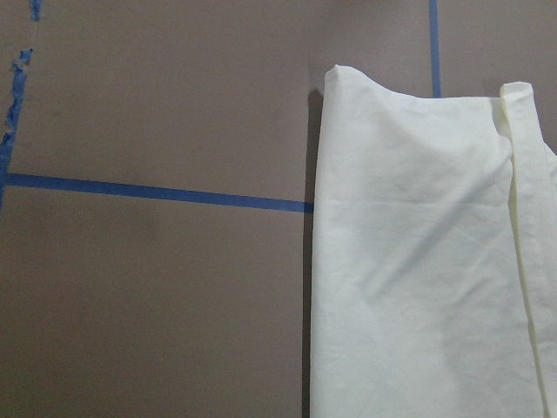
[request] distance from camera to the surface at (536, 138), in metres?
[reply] Roughly 0.450 m.
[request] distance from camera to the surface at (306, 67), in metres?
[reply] Roughly 0.404 m.
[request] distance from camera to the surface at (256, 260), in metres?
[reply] Roughly 0.355 m.
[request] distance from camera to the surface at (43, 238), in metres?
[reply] Roughly 0.321 m.
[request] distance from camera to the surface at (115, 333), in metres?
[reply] Roughly 0.319 m.
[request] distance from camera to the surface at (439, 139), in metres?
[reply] Roughly 0.420 m.
